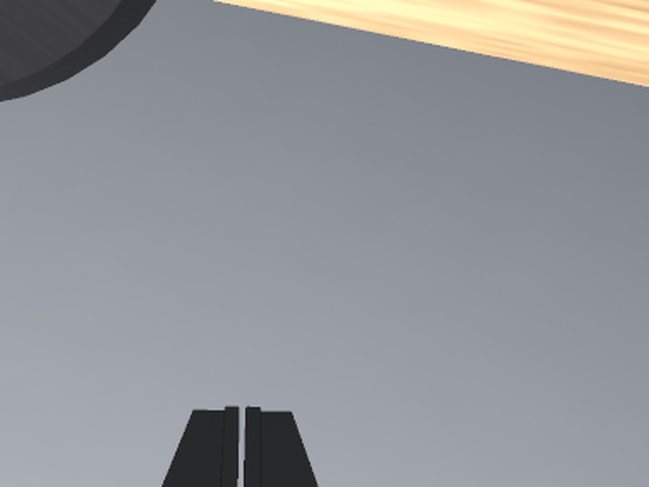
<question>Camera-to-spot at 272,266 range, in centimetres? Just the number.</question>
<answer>69.2</answer>
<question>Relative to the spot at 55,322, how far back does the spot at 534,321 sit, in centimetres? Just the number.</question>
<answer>11.0</answer>
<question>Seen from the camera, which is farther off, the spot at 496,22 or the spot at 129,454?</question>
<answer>spot at 129,454</answer>
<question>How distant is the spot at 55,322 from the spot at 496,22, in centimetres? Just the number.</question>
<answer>44.4</answer>
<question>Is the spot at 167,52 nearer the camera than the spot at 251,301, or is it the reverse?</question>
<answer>spot at 251,301</answer>
